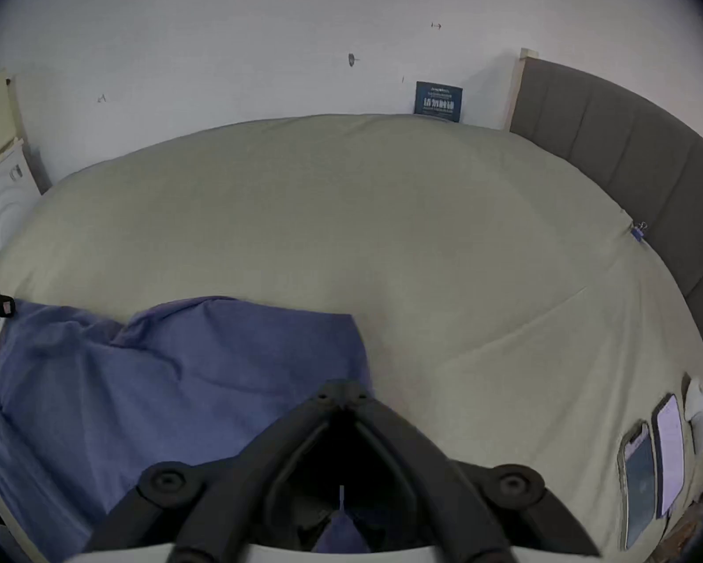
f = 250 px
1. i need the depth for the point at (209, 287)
21.5 centimetres
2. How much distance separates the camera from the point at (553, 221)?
29.5 centimetres
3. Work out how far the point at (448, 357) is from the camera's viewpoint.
18.0 centimetres
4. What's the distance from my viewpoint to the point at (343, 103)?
69.3 centimetres
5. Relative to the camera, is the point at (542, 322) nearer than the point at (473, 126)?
yes
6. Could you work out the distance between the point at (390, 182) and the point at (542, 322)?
26.9 centimetres
